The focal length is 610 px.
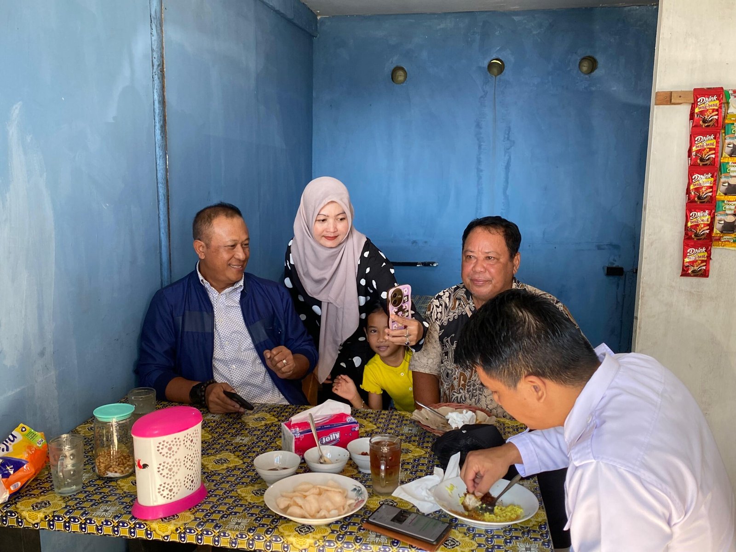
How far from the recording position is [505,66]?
4477 mm

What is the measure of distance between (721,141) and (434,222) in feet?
7.17

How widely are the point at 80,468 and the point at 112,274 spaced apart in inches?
33.9

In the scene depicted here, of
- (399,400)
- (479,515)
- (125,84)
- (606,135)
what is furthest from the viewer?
(606,135)

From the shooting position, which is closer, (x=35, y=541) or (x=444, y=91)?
(x=35, y=541)

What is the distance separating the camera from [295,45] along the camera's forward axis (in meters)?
4.28

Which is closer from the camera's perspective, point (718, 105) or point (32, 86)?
point (32, 86)

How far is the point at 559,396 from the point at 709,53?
2.42 meters

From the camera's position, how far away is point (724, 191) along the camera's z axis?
288cm

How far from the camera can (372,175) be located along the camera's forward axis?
4.76 m

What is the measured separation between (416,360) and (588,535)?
138cm

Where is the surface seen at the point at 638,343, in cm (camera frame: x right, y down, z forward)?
(136, 34, 306)

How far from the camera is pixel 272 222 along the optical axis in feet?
12.7

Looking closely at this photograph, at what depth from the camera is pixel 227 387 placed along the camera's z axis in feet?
6.90

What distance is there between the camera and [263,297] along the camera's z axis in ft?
8.38

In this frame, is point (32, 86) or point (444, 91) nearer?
point (32, 86)

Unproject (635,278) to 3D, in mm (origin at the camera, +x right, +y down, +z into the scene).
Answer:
(1969, 22, 4477)

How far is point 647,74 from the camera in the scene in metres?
4.30

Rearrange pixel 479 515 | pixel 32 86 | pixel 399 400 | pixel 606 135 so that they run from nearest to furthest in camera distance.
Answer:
pixel 479 515 < pixel 32 86 < pixel 399 400 < pixel 606 135

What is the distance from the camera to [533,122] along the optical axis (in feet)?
14.7

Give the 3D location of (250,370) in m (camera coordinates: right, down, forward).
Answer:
(-0.48, 0.39, 2.48)

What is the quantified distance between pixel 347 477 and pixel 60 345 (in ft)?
3.52

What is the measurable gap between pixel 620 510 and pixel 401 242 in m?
3.82
